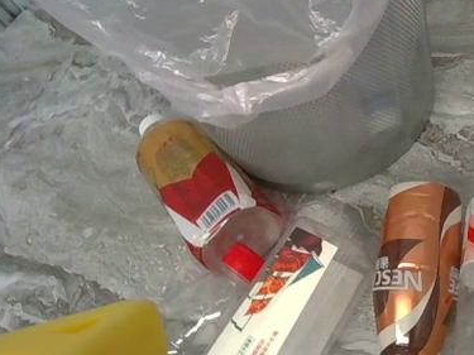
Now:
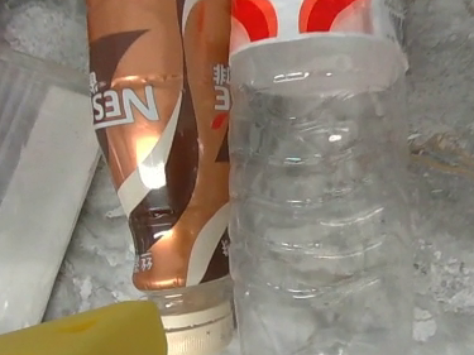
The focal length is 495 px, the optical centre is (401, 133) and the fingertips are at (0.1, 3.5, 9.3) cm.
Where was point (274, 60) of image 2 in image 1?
out of view
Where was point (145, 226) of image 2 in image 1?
out of view
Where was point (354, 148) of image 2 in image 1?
out of view
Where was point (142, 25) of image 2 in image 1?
[420, 237]
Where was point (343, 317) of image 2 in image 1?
out of view
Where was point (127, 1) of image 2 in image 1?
[414, 223]
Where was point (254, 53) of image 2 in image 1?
out of view
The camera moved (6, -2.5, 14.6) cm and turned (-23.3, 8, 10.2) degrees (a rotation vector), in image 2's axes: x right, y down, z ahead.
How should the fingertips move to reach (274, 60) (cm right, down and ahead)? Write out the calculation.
In image 1: out of view, so can't triangulate
Depth: about 16.6 cm
Right of the camera = (x - centre x) * depth / focal length = (274 - 401) * 16.6 / 495 = -4.3 cm
Down from the camera = (y - centre y) * depth / focal length = (60 - 133) * 16.6 / 495 = -2.4 cm
From the fingertips = (right, down, depth) - fingertips = (-4.3, -2.4, 16.6) - (0.1, 3.5, 9.3) = (-4.4, -5.9, 7.3) cm
Between the fingers? no
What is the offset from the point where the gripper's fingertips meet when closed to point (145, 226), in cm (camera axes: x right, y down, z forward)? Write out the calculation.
In image 1: out of view, so can't triangulate
Depth: about 18.0 cm
Right of the camera = (x - centre x) * depth / focal length = (145 - 401) * 18.0 / 495 = -9.3 cm
Down from the camera = (y - centre y) * depth / focal length = (226 - 133) * 18.0 / 495 = 3.4 cm
From the fingertips = (right, down, depth) - fingertips = (-9.3, 3.4, 18.0) - (0.1, 3.5, 9.3) = (-9.4, -0.1, 8.7) cm
Between the fingers? no
